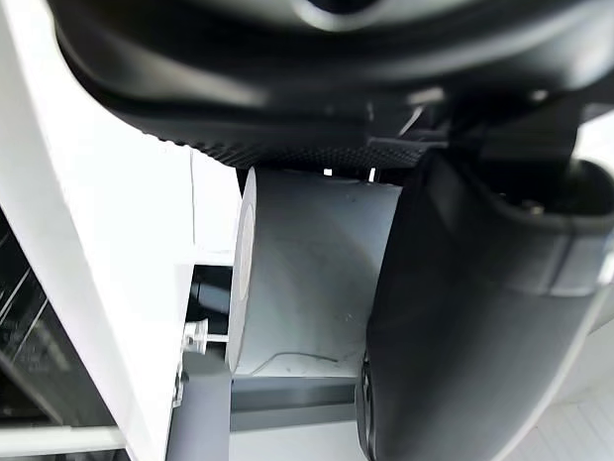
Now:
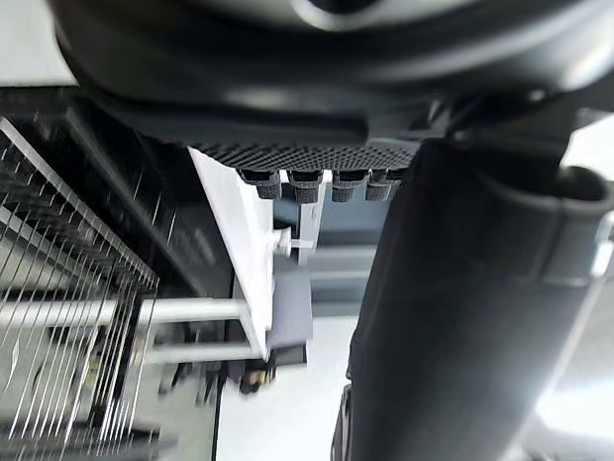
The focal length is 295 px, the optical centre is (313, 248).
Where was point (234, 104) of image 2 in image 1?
on the gripper
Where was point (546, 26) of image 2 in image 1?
on the gripper
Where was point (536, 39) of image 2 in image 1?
on the gripper
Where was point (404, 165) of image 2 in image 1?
on the gripper
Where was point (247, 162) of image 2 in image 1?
on the gripper
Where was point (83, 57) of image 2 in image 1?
on the gripper
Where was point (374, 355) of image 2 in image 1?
on the gripper
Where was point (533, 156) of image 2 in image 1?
on the gripper
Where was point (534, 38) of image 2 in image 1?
on the gripper
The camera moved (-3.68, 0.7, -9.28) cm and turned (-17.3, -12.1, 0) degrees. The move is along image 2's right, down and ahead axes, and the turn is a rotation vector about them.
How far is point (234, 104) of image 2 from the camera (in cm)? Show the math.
In image 1: it moves with the camera, so can't triangulate
Depth by eye ≈ 4.8 cm
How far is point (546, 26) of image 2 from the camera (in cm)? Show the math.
In image 1: it moves with the camera, so can't triangulate
Depth by eye ≈ 3.5 cm
